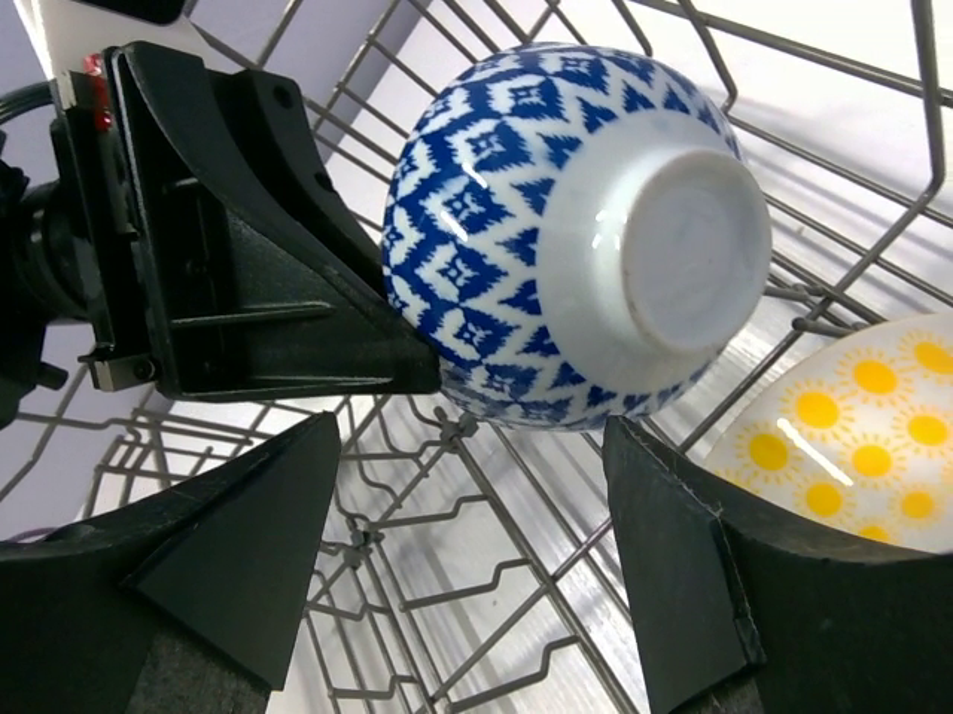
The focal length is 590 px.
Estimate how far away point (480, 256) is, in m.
0.127
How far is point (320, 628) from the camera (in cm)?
43.1
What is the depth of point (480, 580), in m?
0.352
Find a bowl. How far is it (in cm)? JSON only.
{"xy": [577, 229], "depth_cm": 12.2}
